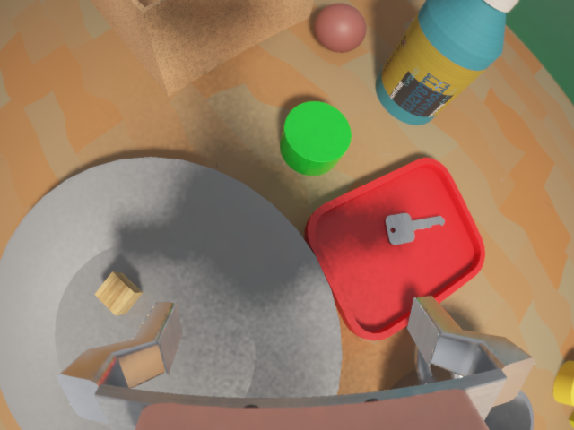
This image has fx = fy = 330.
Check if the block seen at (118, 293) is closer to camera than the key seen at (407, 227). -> yes
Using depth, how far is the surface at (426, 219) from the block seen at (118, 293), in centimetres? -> around 21.3 cm
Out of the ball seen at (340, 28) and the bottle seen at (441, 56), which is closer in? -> the bottle
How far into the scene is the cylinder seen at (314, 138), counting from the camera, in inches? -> around 8.1 in
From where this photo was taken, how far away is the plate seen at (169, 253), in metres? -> around 0.201 m
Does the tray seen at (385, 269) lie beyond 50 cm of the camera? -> no
